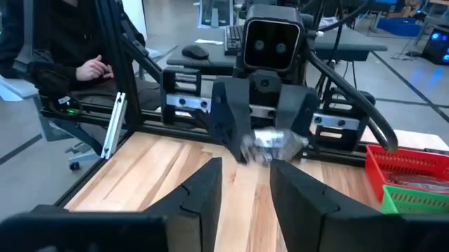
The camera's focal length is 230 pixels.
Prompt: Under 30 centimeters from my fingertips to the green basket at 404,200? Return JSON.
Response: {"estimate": false}

